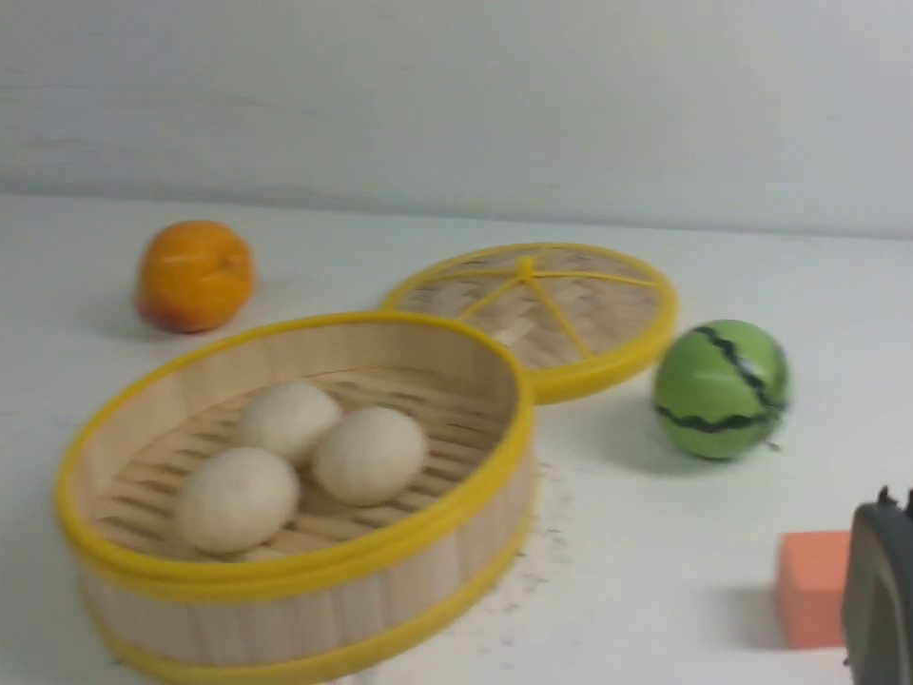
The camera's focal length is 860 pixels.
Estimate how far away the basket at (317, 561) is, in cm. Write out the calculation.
True span ≈ 19.3 cm
Opposite edges: (80, 570), (531, 430)
Span in the image = √((531 - 80)² + (570 - 430)²) = 472 px
Depth = focal length · true span / span in the image = 860 · 19.3 / 472 = 35.2 cm
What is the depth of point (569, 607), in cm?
38.1
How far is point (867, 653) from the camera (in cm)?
8.9
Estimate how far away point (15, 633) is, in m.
0.402
